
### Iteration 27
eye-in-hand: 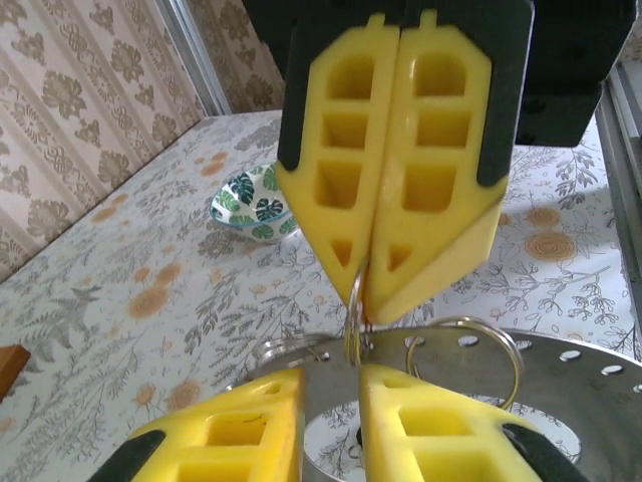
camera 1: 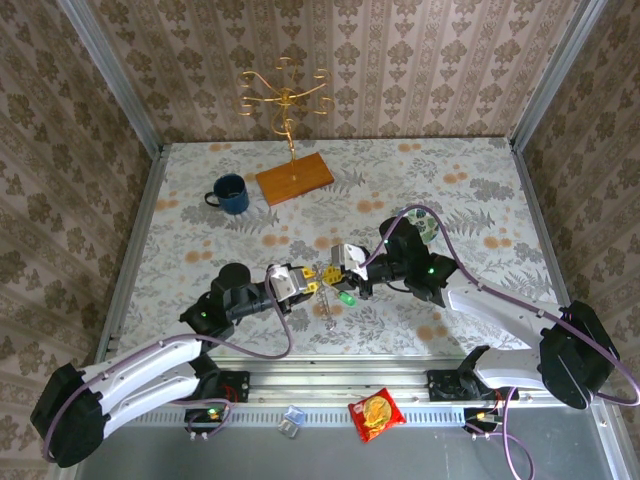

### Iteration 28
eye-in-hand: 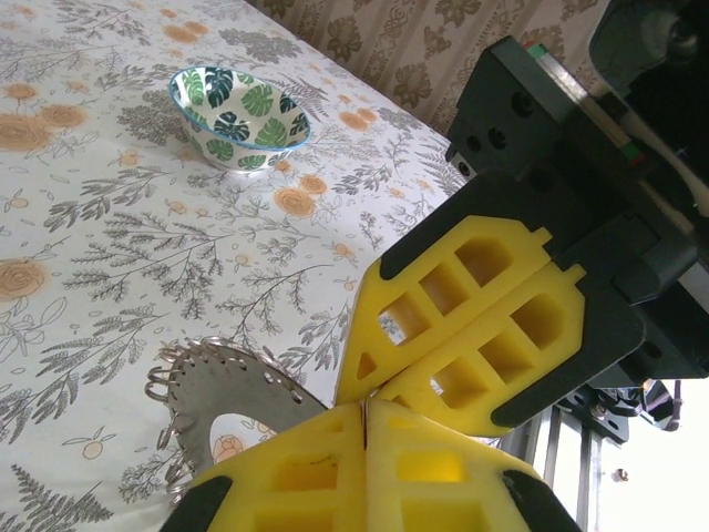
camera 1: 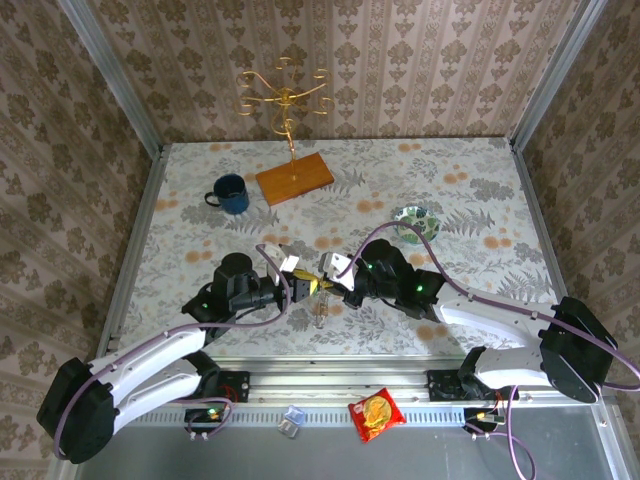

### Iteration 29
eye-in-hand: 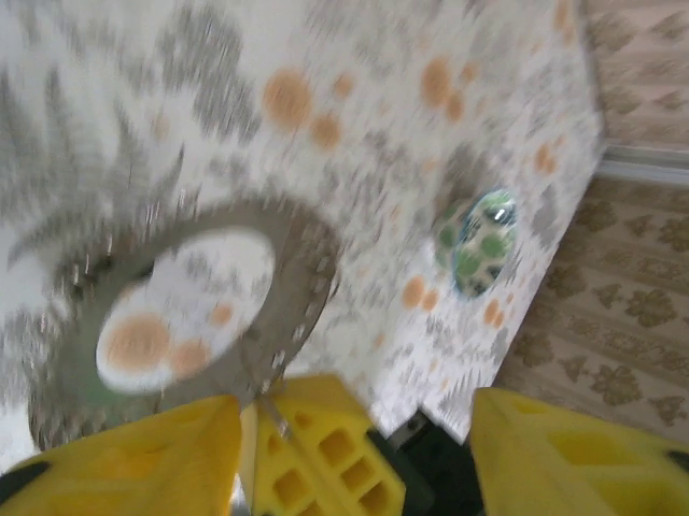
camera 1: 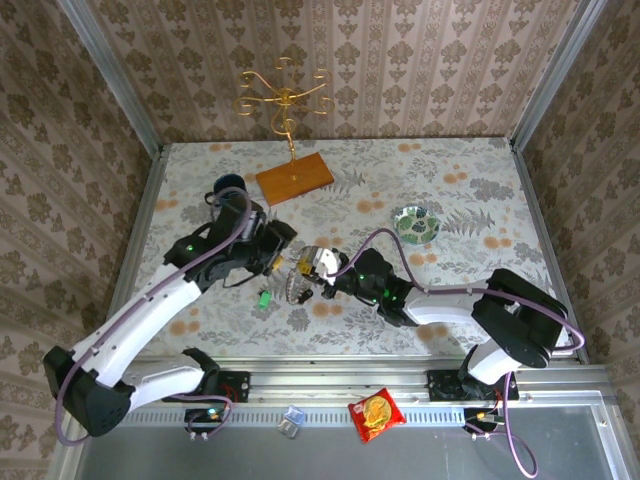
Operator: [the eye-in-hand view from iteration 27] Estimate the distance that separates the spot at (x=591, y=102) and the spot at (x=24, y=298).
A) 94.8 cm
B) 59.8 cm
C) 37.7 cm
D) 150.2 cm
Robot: B
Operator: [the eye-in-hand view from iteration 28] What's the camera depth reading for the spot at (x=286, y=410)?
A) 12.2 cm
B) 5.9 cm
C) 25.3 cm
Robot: A
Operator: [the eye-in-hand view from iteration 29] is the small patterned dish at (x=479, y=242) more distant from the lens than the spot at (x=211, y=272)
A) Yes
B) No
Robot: A
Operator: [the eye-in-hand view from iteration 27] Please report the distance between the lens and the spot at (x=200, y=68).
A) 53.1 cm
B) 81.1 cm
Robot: B
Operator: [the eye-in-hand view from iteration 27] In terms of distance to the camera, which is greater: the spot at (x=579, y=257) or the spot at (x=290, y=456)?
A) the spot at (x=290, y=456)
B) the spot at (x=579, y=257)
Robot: B
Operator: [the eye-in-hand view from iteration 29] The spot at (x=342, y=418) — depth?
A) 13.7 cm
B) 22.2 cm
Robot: A
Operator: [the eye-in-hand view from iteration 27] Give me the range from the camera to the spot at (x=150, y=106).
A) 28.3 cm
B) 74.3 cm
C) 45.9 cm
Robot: B
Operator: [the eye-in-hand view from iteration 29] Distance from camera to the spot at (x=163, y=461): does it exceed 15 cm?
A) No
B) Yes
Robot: A
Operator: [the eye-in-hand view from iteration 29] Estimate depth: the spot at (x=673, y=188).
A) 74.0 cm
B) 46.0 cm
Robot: A
